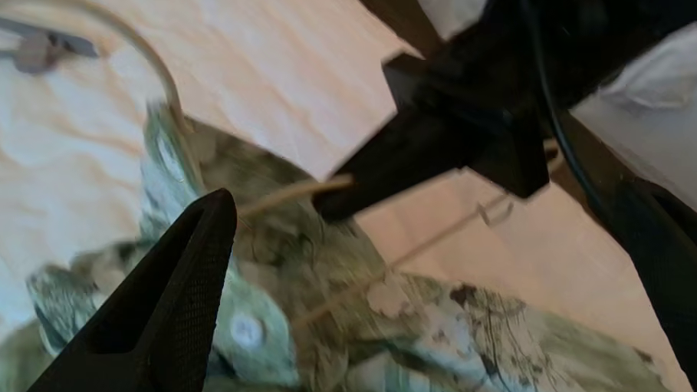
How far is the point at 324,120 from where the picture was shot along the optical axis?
0.516 meters

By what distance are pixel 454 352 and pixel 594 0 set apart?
0.782ft

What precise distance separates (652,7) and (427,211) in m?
0.292

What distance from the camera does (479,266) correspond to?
0.434m

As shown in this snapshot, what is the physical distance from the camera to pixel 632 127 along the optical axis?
34.90 inches

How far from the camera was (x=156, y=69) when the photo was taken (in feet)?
1.785

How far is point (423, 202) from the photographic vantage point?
47.0 cm

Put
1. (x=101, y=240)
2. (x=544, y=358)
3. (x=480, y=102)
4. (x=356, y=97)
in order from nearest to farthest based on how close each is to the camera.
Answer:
(x=480, y=102) → (x=544, y=358) → (x=101, y=240) → (x=356, y=97)

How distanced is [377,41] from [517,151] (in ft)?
1.464

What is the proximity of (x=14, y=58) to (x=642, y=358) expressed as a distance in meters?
0.642

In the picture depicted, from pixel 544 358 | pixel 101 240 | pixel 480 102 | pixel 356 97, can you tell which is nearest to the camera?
pixel 480 102

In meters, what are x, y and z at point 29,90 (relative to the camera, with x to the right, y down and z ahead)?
(-0.315, -0.103, 0.515)

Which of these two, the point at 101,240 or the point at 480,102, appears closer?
the point at 480,102

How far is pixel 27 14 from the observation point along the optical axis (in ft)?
1.892

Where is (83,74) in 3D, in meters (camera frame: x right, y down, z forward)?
(-0.273, -0.124, 0.534)

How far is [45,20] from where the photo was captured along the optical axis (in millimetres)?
570

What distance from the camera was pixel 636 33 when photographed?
19.9 cm

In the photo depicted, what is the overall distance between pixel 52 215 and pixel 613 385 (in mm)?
457

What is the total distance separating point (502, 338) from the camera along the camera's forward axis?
348 millimetres

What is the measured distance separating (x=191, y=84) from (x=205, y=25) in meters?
0.100

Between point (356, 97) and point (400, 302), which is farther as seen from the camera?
point (356, 97)

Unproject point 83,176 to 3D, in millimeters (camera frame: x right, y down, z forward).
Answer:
(-234, -17, 455)

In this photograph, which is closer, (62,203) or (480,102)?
(480,102)
